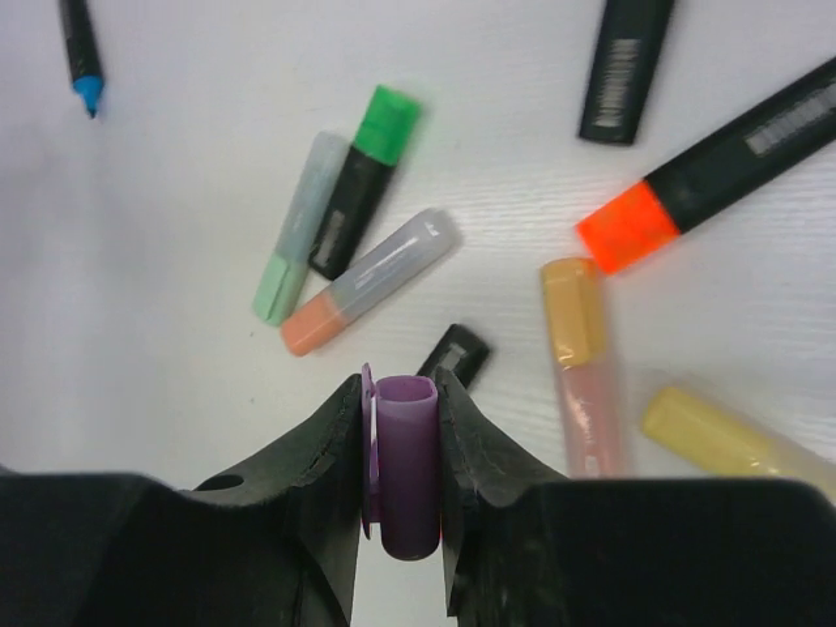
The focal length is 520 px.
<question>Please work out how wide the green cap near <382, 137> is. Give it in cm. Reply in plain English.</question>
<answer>About 2.4 centimeters across.</answer>
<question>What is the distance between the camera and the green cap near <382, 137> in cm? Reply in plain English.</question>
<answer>I'd say 25.6 centimeters.</answer>
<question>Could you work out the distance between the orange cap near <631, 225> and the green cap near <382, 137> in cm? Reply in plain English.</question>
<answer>roughly 12.7 centimeters</answer>
